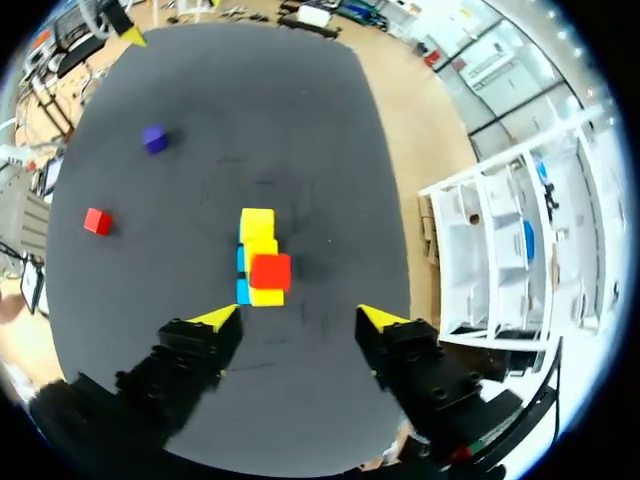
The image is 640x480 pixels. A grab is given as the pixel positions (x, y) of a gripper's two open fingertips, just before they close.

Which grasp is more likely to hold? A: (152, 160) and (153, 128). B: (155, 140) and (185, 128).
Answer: A

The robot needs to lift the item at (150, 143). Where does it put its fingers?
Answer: [[142, 148], [171, 135]]

